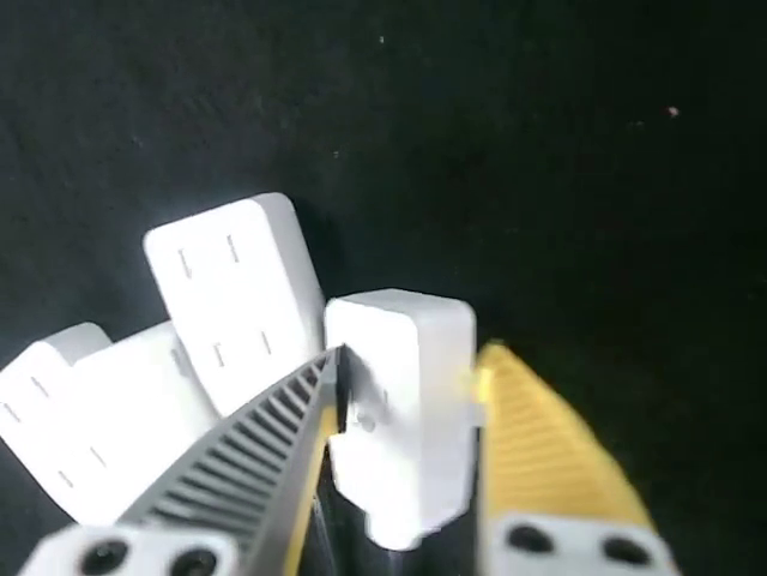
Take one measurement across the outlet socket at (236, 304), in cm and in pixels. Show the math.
True size: about 3.4 cm
Edges: (176, 326), (315, 276)
Size in pixels = sqrt((315 - 176)^2 + (326 - 276)^2) = 148 px
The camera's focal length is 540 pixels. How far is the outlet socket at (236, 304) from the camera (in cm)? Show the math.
Distance from the camera = focal length * true size / size in pixels = 540 * 3.4 / 148 = 12.4 cm
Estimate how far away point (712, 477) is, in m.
0.13
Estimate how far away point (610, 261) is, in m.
0.12
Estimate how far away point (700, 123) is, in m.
0.11
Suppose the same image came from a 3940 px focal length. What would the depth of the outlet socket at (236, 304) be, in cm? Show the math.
Distance from the camera = focal length * true size / size in pixels = 3940 * 3.4 / 148 = 90.5 cm
